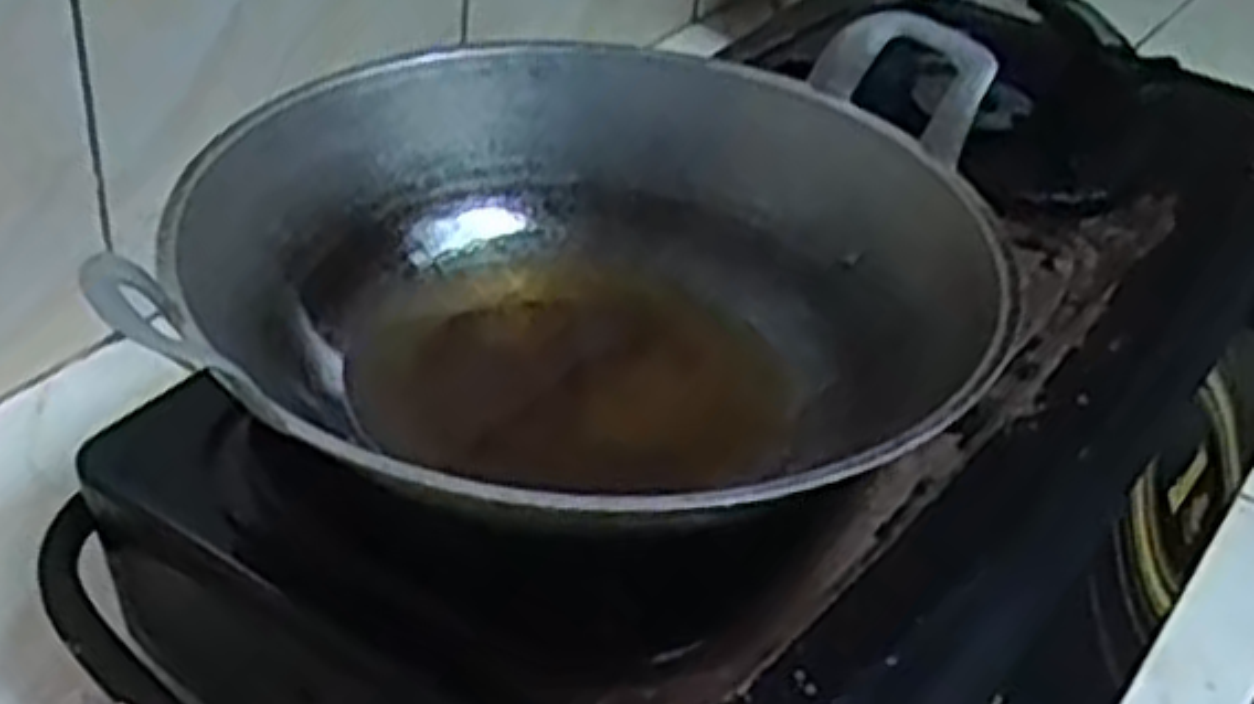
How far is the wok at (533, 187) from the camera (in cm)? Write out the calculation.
Edge pixels: (76, 282), (1019, 282)
True size ≈ 35.6 cm
Size in the image = 1019 − 76 = 943 px
Focal length ≈ 1490 px
Distance from the camera = focal length × true size / size in the image = 1490 × 35.6 / 943 = 56.3 cm
